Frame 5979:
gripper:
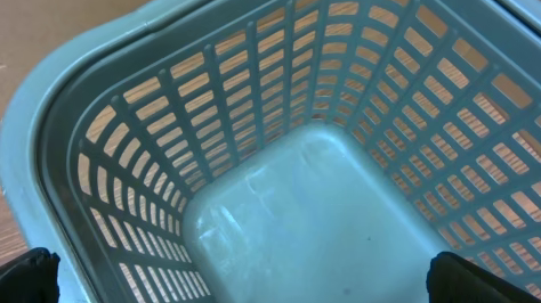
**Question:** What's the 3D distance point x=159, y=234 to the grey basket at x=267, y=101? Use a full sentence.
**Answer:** distance from point x=159, y=234 to the grey basket at x=267, y=101 is roughly 158 mm

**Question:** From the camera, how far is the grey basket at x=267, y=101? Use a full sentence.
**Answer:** The camera is separated from the grey basket at x=267, y=101 by 353 mm.

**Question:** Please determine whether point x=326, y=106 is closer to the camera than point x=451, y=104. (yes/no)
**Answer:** no

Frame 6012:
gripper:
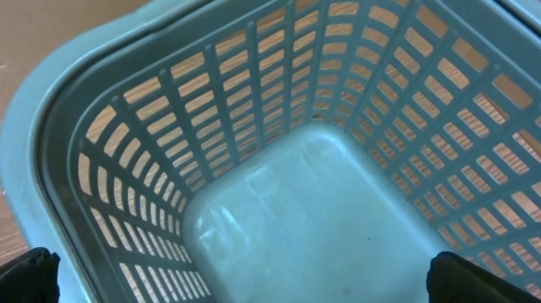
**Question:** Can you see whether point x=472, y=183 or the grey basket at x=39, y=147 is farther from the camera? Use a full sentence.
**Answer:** Comparing point x=472, y=183 with the grey basket at x=39, y=147, the object at greater depth is point x=472, y=183.

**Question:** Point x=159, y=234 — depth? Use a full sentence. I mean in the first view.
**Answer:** The range from the camera to point x=159, y=234 is 333 mm.

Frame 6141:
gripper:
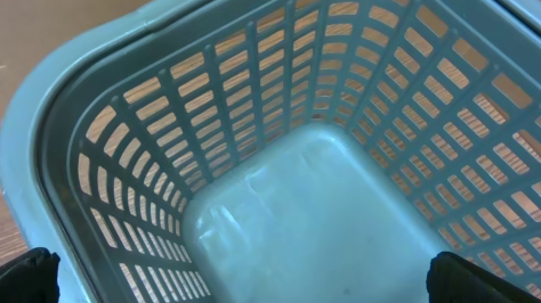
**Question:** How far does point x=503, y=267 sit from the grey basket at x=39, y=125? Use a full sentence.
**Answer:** Point x=503, y=267 lies at a distance from the grey basket at x=39, y=125 of about 398 mm.

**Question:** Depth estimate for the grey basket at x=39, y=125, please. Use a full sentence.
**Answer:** From the viewpoint of this photo, the grey basket at x=39, y=125 is 183 mm away.

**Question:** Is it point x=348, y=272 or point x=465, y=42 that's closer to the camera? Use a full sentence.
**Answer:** Of the two, point x=348, y=272 and point x=465, y=42, the one nearest the camera is point x=465, y=42.

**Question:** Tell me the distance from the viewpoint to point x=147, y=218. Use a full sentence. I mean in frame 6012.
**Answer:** The z-distance from the camera to point x=147, y=218 is 319 mm.

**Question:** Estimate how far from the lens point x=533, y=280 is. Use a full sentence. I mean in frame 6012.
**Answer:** The distance from the camera to point x=533, y=280 is 331 mm.

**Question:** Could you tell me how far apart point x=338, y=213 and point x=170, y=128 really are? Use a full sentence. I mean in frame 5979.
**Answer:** The direct distance between point x=338, y=213 and point x=170, y=128 works out to 234 mm.

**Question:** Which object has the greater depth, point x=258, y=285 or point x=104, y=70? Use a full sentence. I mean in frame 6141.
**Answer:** Of point x=258, y=285 and point x=104, y=70, the more remote from the camera is point x=258, y=285.

